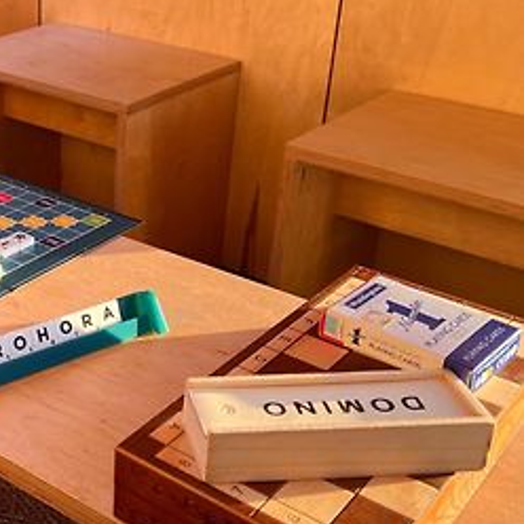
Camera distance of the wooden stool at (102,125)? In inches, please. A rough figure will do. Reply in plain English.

I'd estimate 70 in.

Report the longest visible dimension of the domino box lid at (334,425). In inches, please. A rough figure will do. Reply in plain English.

Around 7 in long.

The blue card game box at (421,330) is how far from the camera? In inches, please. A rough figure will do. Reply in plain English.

Maybe 39 in.

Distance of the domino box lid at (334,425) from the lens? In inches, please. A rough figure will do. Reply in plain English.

35 in, roughly.

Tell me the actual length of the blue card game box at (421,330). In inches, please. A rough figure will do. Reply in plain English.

That's around 5 in.

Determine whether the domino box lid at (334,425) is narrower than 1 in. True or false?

False

